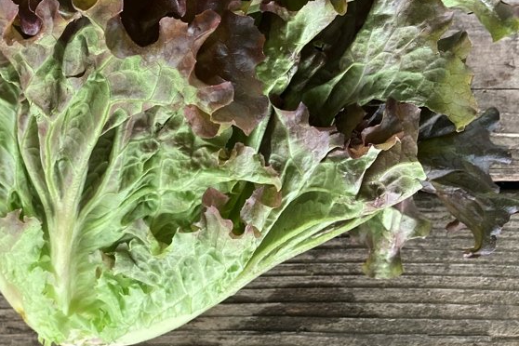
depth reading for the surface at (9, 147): 0.631 m
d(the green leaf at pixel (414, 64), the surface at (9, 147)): 0.205 m
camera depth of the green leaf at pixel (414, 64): 0.603 m
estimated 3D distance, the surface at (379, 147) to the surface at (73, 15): 0.163 m
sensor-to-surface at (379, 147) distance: 0.594 m
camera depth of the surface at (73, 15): 0.548 m
